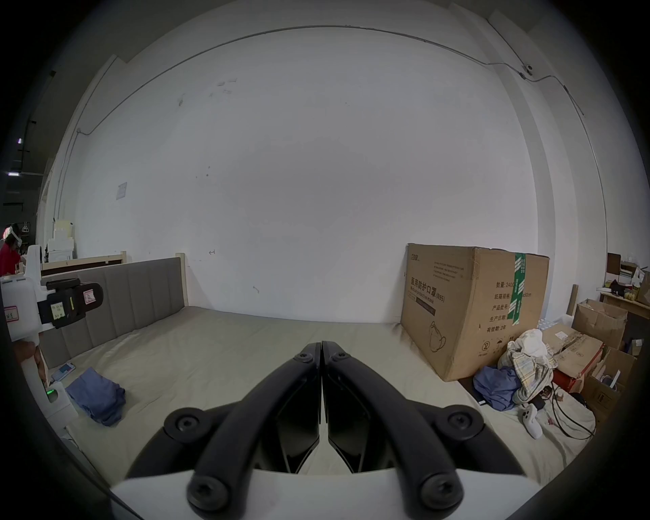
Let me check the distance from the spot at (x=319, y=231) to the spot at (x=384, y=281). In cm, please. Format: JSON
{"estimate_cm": 49.0}
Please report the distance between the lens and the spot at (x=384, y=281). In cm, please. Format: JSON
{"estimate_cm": 112.5}
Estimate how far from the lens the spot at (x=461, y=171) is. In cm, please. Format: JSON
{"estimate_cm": 102.0}
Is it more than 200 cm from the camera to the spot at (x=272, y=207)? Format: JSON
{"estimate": false}
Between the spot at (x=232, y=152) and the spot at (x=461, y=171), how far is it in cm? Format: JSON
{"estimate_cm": 158.5}
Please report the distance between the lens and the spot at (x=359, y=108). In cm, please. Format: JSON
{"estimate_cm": 102.2}
